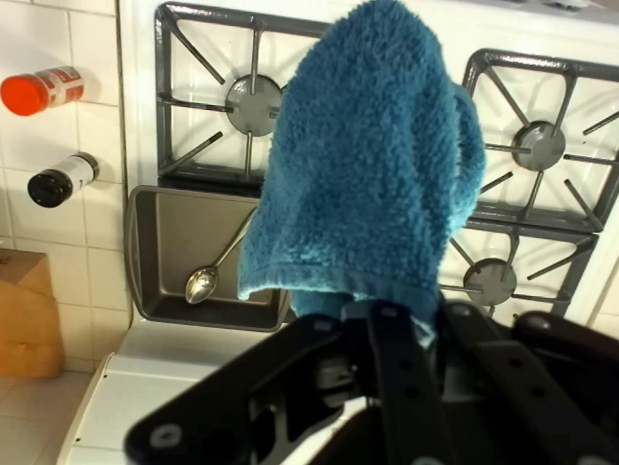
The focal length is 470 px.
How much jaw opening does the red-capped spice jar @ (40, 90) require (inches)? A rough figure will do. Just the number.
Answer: 2
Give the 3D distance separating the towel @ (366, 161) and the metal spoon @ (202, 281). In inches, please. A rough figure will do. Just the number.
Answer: 25
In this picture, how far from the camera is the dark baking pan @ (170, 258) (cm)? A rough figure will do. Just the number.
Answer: 72
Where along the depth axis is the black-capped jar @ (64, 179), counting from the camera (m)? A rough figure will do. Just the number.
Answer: 0.59
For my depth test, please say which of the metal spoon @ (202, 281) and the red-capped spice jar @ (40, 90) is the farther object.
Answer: metal spoon
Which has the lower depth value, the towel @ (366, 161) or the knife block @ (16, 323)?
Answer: towel
